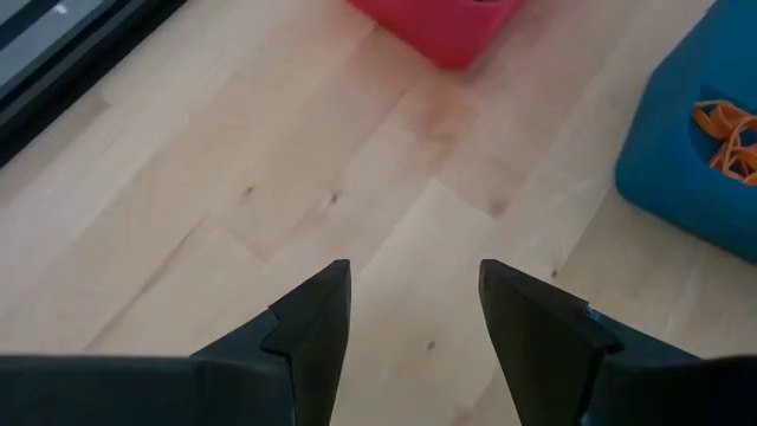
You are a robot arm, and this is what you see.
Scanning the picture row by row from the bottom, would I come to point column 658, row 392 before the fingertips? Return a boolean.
true
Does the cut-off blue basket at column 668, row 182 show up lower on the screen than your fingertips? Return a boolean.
false
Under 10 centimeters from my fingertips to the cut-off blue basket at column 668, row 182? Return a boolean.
false
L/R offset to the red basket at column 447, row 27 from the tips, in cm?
right by 2.7 centimeters
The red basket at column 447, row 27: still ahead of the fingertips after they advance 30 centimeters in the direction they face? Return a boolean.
false
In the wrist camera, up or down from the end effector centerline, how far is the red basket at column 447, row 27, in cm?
up by 8.3 centimeters
